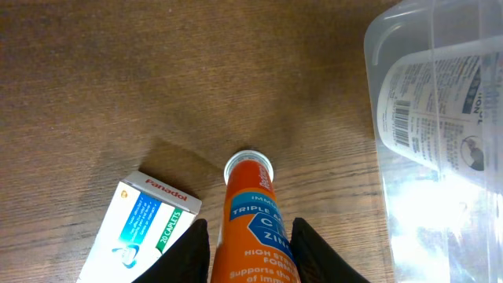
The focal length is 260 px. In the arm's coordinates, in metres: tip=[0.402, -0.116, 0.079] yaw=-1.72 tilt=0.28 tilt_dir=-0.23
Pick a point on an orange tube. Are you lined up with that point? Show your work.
Orange tube: at (254, 258)
Where the gripper would land: (249, 232)
Error right in the picture ≈ 0.001 m
Error up in the picture ≈ 0.005 m (measured parallel to the ground, though from here the point appears below the landing spot)
Picture right, in the arm's axes = (cos(yaw), sin(yaw)) = (cos(-1.72), sin(-1.72)) = (-0.149, -0.989)
Picture up, in the arm's axes = (-sin(yaw), cos(yaw)) = (0.989, -0.149)
Move = error right × picture right + error up × picture up = 0.001 × (-0.149, -0.989) + 0.005 × (0.989, -0.149) = (0.005, -0.002) m
Target = tip + move = (0.402, -0.116) + (0.005, -0.002) = (0.407, -0.118) m
Length of the move = √(0.005² + (-0.002)²) = 0.005 m
Lined up (within 0.02 m)? 0.005 < 0.02, so yes
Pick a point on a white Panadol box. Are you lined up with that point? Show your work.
White Panadol box: at (152, 211)
Where the gripper would land: (249, 232)
Error right in the picture ≈ -0.059 m
Error up in the picture ≈ -0.021 m (measured parallel to the ground, though from here the point appears above the landing spot)
Picture right, in the arm's axes = (cos(yaw), sin(yaw)) = (cos(-1.72), sin(-1.72)) = (-0.149, -0.989)
Picture up, in the arm's axes = (-sin(yaw), cos(yaw)) = (0.989, -0.149)
Move = error right × picture right + error up × picture up = -0.059 × (-0.149, -0.989) + (-0.021) × (0.989, -0.149) = (-0.012, 0.061) m
Target = tip + move = (0.402, -0.116) + (-0.012, 0.061) = (0.390, -0.055) m
Length of the move = √((-0.012)² + 0.061²) = 0.062 m
Lined up (within 0.02 m)? 0.062 ≥ 0.02, so no
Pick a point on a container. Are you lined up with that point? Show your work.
Container: at (434, 39)
Where the gripper would land: (249, 232)
Error right in the picture ≈ 0.082 m
Error up in the picture ≈ 0.076 m
Picture right, in the arm's axes = (cos(yaw), sin(yaw)) = (cos(-1.72), sin(-1.72)) = (-0.149, -0.989)
Picture up, in the arm's axes = (-sin(yaw), cos(yaw)) = (0.989, -0.149)
Move = error right × picture right + error up × picture up = 0.082 × (-0.149, -0.989) + 0.076 × (0.989, -0.149) = (0.063, -0.092) m
Target = tip + move = (0.402, -0.116) + (0.063, -0.092) = (0.465, -0.208) m
Length of the move = √(0.063² + (-0.092)²) = 0.112 m
Lined up (within 0.02 m)? 0.112 ≥ 0.02, so no
